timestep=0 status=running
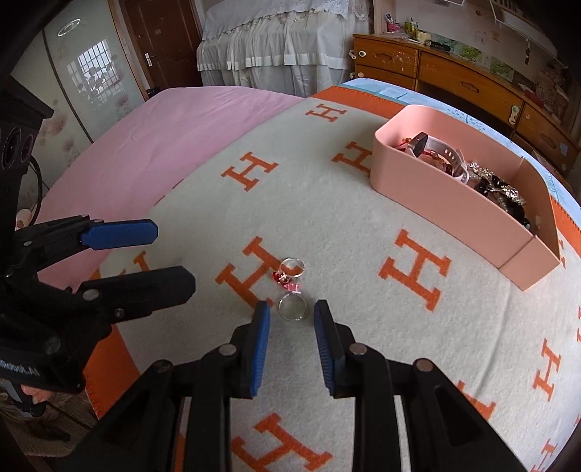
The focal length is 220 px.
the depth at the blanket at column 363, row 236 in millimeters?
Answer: 151 mm
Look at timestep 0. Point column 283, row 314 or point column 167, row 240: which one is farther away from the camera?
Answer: point column 167, row 240
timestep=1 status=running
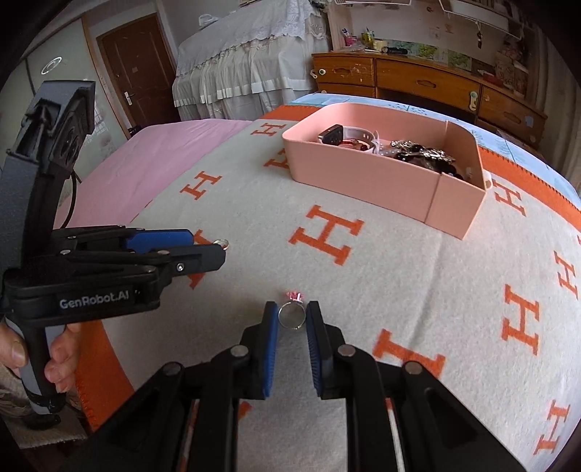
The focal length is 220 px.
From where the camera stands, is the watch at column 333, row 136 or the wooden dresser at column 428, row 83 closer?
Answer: the watch
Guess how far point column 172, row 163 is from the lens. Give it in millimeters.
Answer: 630 mm
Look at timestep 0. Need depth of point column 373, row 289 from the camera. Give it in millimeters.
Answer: 130 mm
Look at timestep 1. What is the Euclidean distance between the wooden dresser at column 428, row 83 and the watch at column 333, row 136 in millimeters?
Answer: 904 mm
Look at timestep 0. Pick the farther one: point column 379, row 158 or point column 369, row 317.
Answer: point column 379, row 158
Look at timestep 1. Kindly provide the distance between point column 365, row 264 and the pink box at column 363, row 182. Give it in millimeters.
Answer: 67 mm
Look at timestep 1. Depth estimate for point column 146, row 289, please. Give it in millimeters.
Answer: 79 mm
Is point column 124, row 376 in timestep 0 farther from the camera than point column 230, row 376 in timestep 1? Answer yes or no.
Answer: yes
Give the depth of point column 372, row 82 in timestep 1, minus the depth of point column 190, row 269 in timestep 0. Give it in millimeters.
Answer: 626 mm
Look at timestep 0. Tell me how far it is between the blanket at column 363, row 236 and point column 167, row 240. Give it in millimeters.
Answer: 163 mm
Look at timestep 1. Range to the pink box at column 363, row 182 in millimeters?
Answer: 164 mm
